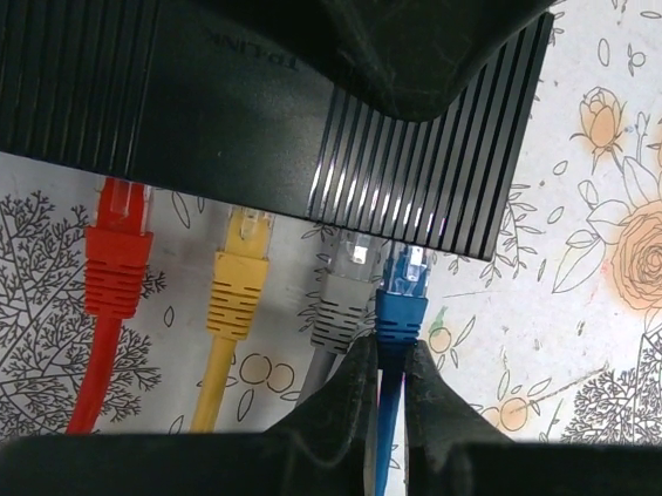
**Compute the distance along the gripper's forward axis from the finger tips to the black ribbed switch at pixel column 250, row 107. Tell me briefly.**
The black ribbed switch at pixel column 250, row 107: 0.020 meters.

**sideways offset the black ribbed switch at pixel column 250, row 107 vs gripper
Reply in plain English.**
For the black ribbed switch at pixel column 250, row 107: 0.030 meters to the left.

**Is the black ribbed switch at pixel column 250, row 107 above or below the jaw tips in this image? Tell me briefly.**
In the image, the black ribbed switch at pixel column 250, row 107 is above the jaw tips.

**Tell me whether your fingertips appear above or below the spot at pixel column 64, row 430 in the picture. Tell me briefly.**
The fingertips appear above the spot at pixel column 64, row 430 in the picture.

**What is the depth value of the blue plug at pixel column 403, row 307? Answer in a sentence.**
Its depth is about 0.139 meters.

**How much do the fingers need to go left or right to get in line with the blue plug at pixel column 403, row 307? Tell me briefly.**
Probably 0.004 meters to the right.

